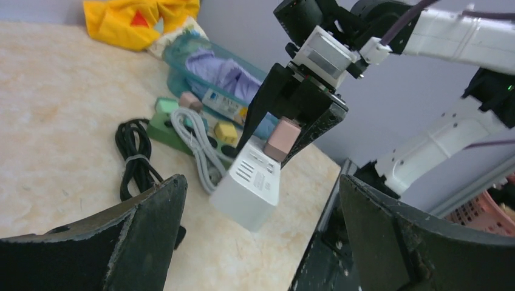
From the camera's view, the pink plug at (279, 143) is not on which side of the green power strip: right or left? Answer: Left
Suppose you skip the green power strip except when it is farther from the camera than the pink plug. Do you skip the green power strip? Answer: No
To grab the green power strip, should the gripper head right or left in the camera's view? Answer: Left
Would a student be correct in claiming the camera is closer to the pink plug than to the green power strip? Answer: Yes
